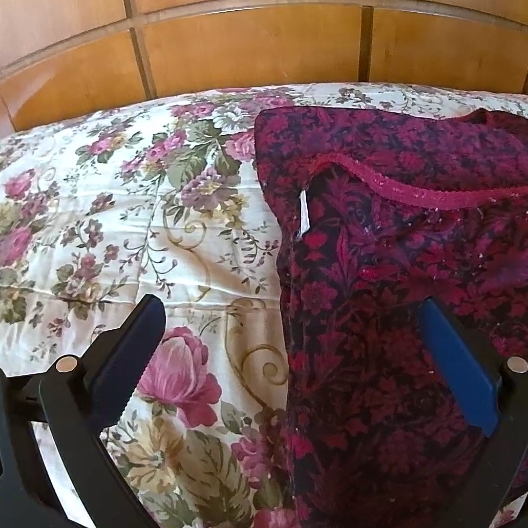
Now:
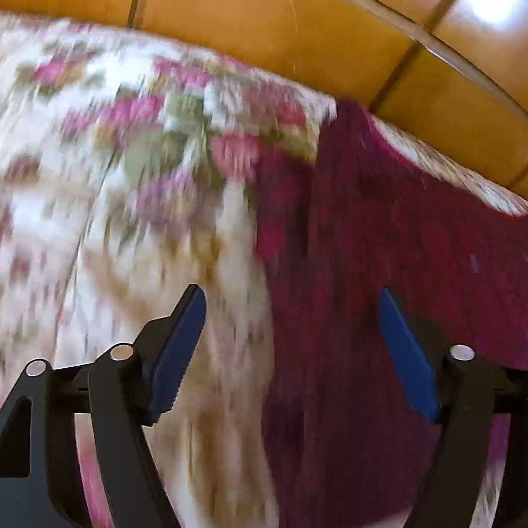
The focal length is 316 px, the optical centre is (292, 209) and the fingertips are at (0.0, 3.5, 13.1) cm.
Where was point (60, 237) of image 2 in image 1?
[135, 227]
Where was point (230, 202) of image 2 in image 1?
[244, 173]
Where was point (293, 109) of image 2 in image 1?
[283, 101]
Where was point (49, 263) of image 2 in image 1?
[130, 243]
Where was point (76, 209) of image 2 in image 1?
[142, 210]
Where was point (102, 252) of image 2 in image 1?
[163, 226]
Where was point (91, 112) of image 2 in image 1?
[138, 156]
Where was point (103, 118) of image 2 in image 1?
[148, 156]
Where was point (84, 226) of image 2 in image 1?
[149, 217]
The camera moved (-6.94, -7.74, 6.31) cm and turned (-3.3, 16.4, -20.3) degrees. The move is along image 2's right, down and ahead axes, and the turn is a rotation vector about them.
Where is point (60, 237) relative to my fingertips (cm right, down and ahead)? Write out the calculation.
In image 1: (135, 227)
Lens distortion: too large to triangulate
Depth ~ 15.0 cm
Right of the camera ~ -13.8 cm
Down from the camera ~ 1.7 cm
Offset = (right, down, depth) - fingertips = (-13.8, 1.7, 15.0) - (0.0, 3.5, 13.1) = (-13.8, -1.8, 1.9) cm
Would the fingertips close on that exact spot? no
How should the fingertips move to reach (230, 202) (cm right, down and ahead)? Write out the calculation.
In image 1: (244, 173)
Lens distortion: small
Without the rotation = (244, 173) rotated by (3.3, -16.4, 20.3) degrees = (167, 118)
Disparity in y = 118 - 202 = -84 px
Pixels from centre = 118 - 209 = -91 px
Depth = (focal length * move down - pixels from centre * move ahead) / disparity = (316 * (-7.74) - (-91) * 6.31) / (-84) = (-2445.84 - (-574.21)) / (-84) = -1871.63 / (-84) = 22.3 cm
Right of the camera = (x - centre x) * depth / focal length = (230 - 292) * 22.3 / 316 = -4.4 cm
Down from the camera = (y - centre y) * depth / focal length = (202 - 209) * 22.3 / 316 = -0.5 cm
Offset = (right, down, depth) - fingertips = (-4.4, -0.5, 22.3) - (0.0, 3.5, 13.1) = (-4.4, -4.0, 9.2) cm
Would the fingertips close on that exact spot? no
